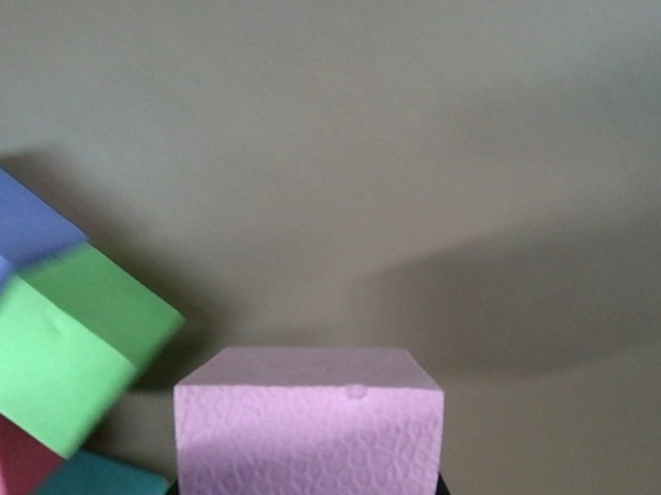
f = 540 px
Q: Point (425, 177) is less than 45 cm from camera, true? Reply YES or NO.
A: YES.
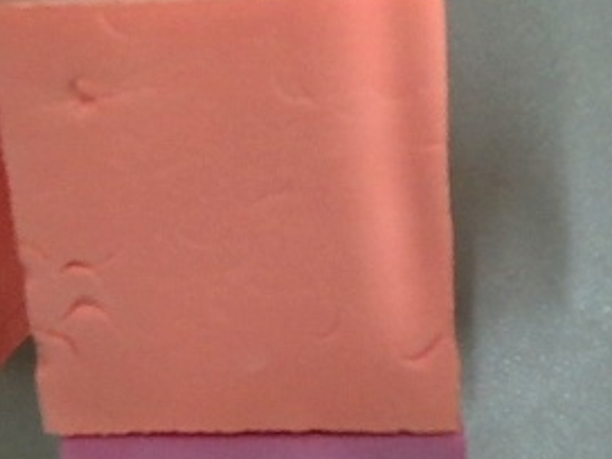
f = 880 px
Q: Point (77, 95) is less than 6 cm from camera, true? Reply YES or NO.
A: NO.
